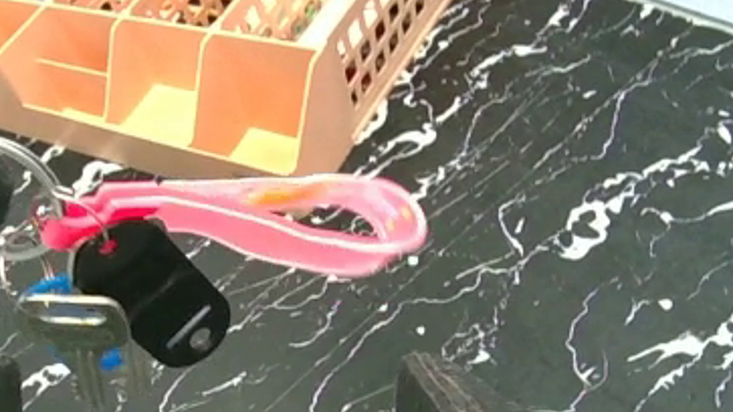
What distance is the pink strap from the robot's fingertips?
4.5 centimetres.
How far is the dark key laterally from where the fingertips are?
Left by 0.7 centimetres.
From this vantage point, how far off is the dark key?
17.8 centimetres.
